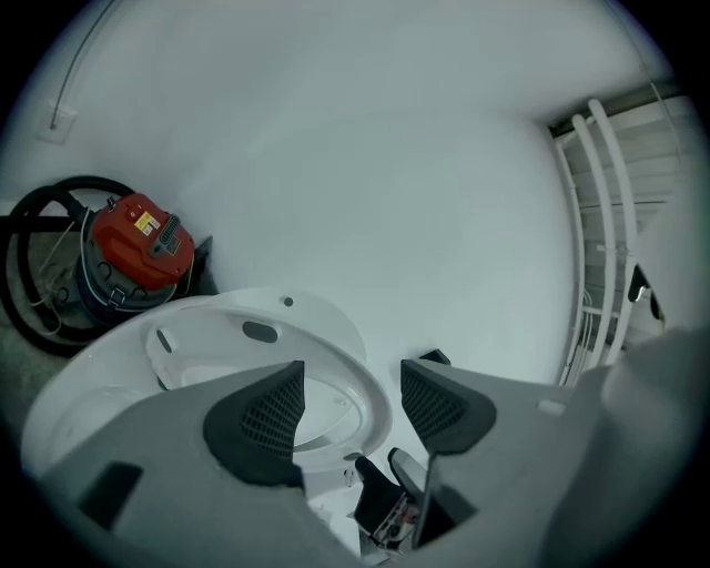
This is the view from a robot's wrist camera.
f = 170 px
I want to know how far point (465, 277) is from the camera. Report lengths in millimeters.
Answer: 652 millimeters
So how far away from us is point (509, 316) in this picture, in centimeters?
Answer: 71.2 centimeters
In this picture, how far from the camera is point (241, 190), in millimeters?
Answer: 527 millimeters
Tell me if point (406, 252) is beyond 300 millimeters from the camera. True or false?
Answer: true
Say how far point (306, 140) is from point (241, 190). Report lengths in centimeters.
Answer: 31.6 centimeters
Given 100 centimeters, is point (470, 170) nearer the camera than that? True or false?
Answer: true
